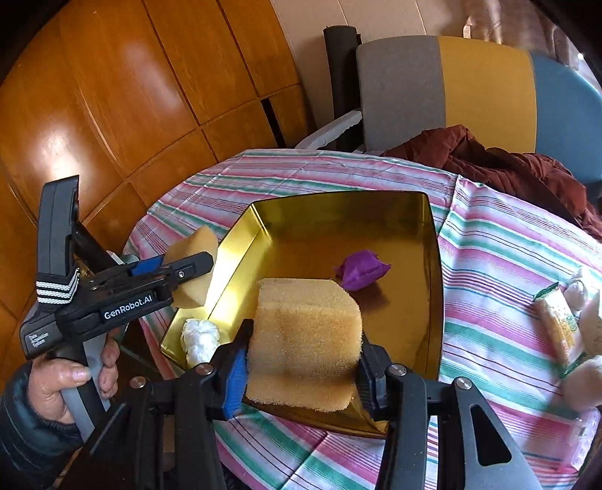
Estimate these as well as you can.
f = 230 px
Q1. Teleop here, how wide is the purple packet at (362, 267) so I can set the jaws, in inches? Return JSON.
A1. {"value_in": 1.8}

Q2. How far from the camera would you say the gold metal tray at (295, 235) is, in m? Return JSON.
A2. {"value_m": 0.358}

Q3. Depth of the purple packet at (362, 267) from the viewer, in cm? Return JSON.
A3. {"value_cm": 23.5}

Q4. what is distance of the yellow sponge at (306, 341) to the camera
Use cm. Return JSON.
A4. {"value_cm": 9.0}

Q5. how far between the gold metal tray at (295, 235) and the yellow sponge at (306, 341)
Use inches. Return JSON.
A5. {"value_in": 11.0}

